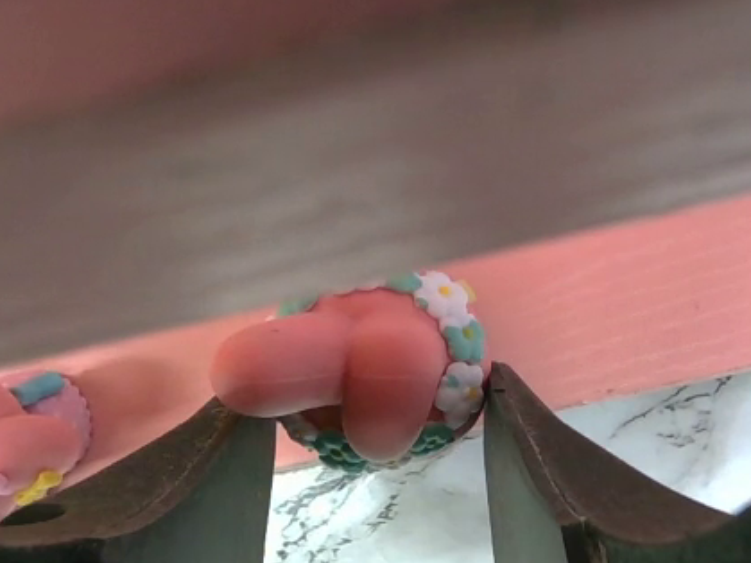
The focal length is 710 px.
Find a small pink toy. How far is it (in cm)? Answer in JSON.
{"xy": [371, 372], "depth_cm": 11.7}
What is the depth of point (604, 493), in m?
0.081
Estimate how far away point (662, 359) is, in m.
0.169
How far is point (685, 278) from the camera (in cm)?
17.2
